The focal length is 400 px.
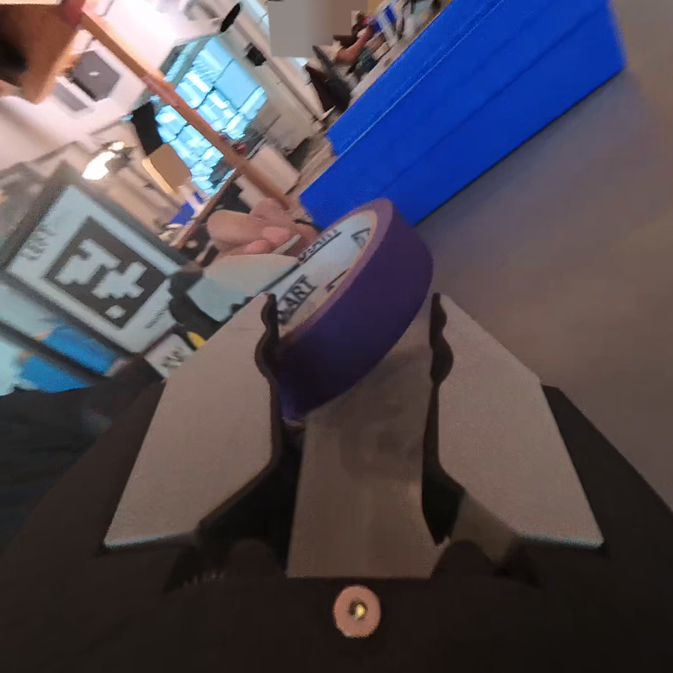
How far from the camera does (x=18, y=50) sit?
14.745 ft

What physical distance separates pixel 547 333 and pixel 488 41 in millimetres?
232

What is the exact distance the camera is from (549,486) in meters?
0.068

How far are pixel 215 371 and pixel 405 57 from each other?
51.8cm

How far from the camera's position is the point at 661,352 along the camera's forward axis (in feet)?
0.533

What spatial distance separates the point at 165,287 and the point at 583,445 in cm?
75.3

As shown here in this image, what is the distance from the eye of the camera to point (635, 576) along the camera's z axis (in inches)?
2.17

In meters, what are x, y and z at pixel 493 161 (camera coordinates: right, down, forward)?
(0.142, -0.158, 0.358)

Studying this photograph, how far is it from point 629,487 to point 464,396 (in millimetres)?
33

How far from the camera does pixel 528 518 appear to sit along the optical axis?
6.3cm

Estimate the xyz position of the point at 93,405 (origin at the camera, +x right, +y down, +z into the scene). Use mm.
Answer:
(-144, 41, 248)

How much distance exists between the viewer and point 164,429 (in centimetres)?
8.1

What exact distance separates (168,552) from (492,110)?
0.377m

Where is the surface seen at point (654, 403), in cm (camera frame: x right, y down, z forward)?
(12.5, 2.6, 15.3)

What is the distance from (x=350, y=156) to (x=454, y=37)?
0.791 feet

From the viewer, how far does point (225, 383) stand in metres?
0.092

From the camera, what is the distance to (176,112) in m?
5.044

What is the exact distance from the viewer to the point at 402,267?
0.432 ft
